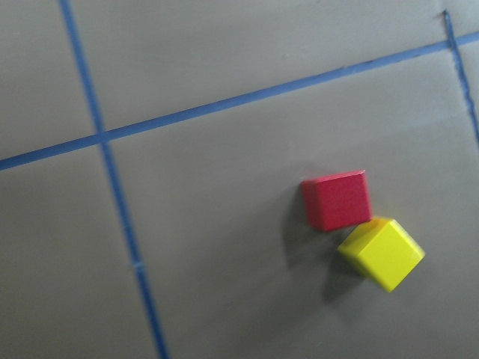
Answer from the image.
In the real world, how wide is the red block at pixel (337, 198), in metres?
0.063 m
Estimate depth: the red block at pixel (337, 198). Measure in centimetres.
32.4 cm
